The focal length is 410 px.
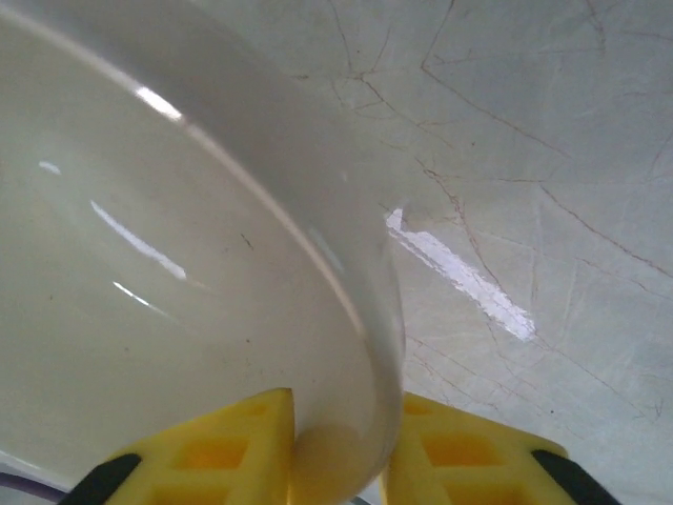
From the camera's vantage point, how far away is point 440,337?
131 mm

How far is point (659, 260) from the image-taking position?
100 mm

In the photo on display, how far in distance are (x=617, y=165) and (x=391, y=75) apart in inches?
2.10

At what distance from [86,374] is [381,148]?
13.0 centimetres

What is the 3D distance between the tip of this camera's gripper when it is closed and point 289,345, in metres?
0.04

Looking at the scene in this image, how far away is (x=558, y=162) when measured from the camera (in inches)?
3.62

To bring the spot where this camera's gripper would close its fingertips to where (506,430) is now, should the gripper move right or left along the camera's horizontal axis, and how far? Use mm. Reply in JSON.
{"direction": "right", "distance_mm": 29}

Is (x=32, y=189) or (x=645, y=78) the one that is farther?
(x=32, y=189)

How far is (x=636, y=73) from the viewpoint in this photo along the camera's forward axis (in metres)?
0.08

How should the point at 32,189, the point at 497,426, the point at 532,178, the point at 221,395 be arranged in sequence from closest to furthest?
the point at 497,426 → the point at 532,178 → the point at 32,189 → the point at 221,395

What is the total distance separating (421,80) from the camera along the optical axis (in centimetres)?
8.8

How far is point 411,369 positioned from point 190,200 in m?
0.09

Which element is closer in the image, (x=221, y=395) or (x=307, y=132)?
(x=307, y=132)

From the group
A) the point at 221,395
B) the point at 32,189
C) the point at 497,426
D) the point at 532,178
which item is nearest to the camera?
the point at 497,426

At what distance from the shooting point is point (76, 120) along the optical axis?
102 mm

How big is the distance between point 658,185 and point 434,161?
49 mm

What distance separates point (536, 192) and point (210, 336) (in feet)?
0.35

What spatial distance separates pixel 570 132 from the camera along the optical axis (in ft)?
0.29

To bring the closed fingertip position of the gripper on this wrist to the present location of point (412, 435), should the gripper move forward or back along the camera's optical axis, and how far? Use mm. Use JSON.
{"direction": "back", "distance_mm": 24}

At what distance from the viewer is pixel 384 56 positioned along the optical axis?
87 millimetres

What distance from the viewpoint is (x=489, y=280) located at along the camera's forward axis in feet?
0.38

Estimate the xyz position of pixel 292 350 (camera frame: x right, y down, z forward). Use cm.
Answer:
(-1.1, 2.9, 12.6)

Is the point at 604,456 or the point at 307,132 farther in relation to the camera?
the point at 604,456

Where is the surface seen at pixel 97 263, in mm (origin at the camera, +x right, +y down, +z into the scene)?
(-75, 3, 132)

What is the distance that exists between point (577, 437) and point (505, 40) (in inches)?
5.32

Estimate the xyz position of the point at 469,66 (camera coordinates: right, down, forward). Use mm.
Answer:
(29, -39, 85)

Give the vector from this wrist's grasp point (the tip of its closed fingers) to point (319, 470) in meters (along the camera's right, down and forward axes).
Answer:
(-0.003, 0.008, -0.011)
